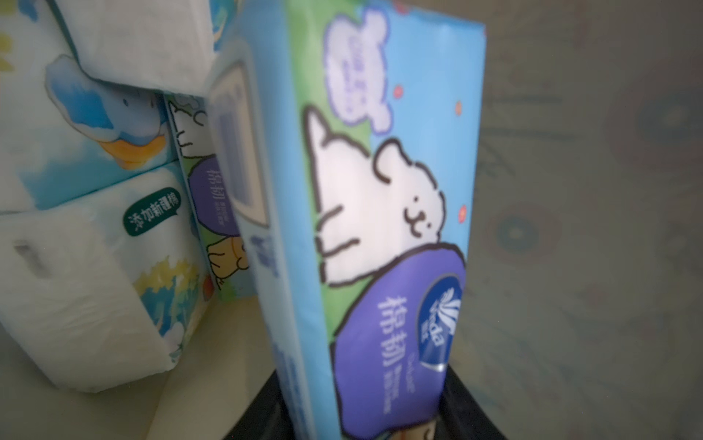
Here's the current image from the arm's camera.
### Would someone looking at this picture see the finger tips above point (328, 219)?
No.

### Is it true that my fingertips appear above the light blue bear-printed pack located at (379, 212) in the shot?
No.

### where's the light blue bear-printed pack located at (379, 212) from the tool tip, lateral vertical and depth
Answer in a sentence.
The light blue bear-printed pack located at (379, 212) is 0.4 centimetres right, 6.5 centimetres up and 1.4 centimetres back.

